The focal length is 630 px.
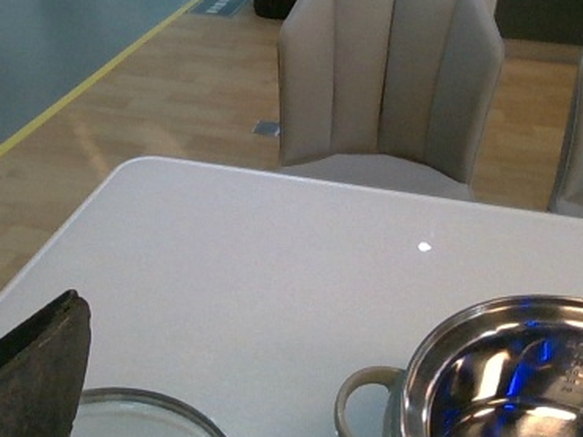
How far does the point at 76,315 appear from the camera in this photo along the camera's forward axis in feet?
0.312

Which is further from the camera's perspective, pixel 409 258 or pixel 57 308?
pixel 409 258

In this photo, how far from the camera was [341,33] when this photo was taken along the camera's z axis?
1378mm

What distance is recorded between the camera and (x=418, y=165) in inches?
58.42

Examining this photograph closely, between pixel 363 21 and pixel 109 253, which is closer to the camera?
pixel 109 253

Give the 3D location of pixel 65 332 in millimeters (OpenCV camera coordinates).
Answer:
(-32, 16, 90)

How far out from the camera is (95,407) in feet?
1.695

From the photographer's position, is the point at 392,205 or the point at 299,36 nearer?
the point at 392,205

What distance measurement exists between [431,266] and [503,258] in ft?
0.290

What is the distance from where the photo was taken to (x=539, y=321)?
0.430 meters

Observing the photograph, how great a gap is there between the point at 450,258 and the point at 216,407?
1.059 ft

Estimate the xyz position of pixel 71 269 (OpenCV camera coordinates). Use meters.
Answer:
(-0.238, 0.055, 0.679)

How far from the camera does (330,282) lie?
677 millimetres

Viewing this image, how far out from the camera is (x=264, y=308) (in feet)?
2.097

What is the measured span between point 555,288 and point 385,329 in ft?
0.666

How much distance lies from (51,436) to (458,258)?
66.6 cm

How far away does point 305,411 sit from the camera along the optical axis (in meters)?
0.536

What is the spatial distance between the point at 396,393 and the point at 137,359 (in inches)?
11.35

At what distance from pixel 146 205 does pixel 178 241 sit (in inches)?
3.42

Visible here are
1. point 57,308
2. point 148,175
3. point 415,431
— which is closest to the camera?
point 57,308

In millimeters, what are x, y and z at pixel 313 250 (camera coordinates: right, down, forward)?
(25, 36, 719)

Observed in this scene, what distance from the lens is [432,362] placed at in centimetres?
39.3

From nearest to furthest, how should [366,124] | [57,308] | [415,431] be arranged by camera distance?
1. [57,308]
2. [415,431]
3. [366,124]
